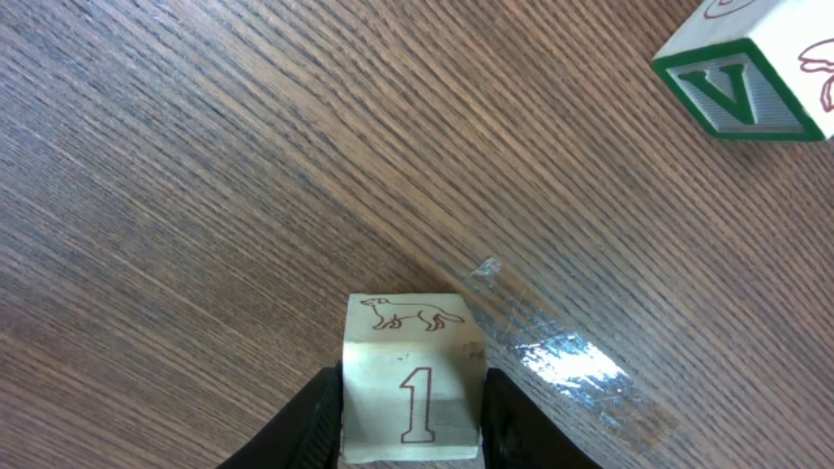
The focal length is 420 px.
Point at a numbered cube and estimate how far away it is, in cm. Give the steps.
Pixel: (412, 358)
Edges: (343, 378), (484, 378)
Span in the image = 484 - 343 = 141 px
Actual span ≈ 3.0 cm
Distance = focal length × actual span / span in the image = 420 × 3.0 / 141 = 8.9 cm
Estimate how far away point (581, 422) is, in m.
0.133
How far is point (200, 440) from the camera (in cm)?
12.0
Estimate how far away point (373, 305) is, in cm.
10.6
